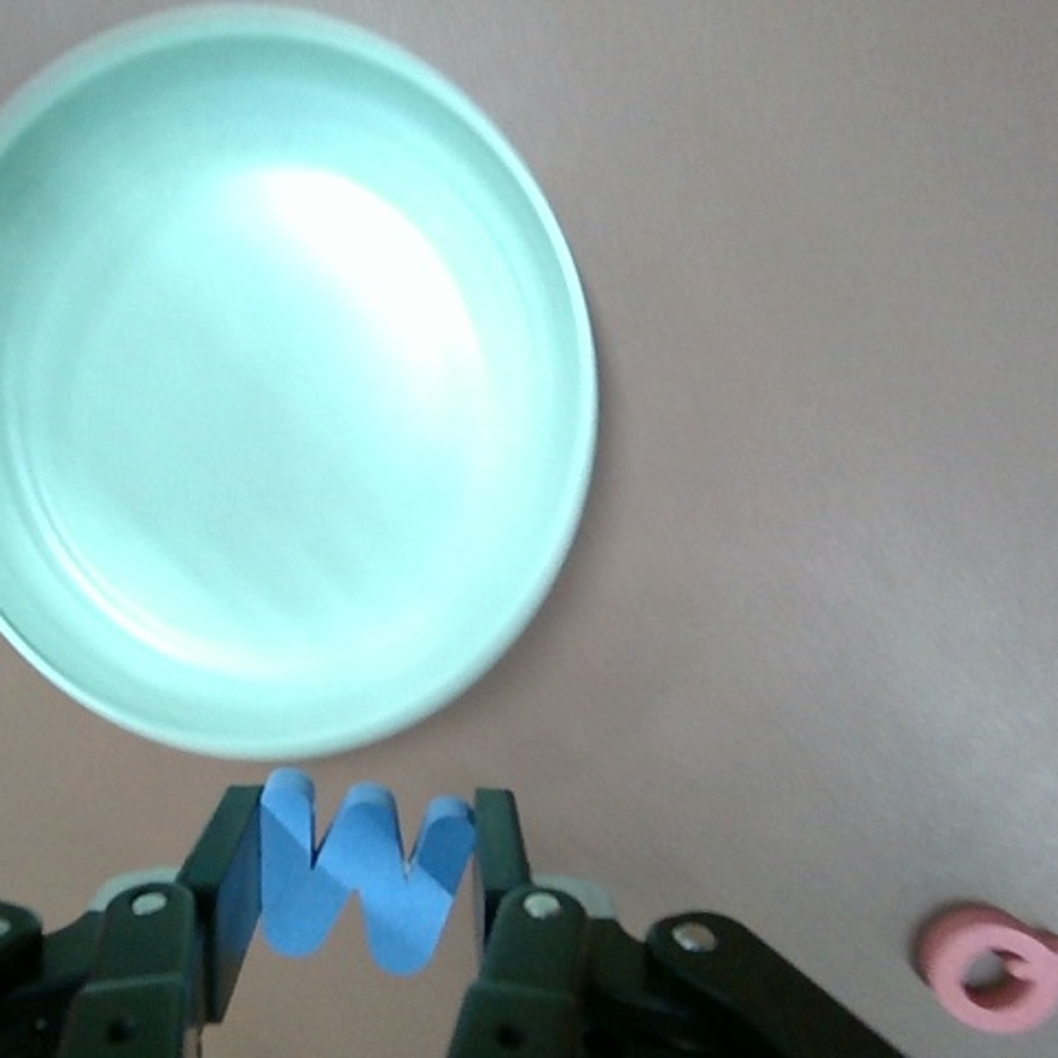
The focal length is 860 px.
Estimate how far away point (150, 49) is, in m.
0.224
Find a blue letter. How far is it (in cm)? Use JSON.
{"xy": [406, 898], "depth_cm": 15.4}
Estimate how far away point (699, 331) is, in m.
0.232
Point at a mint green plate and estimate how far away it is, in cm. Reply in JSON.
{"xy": [250, 362], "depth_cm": 24.9}
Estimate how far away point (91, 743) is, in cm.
28.6
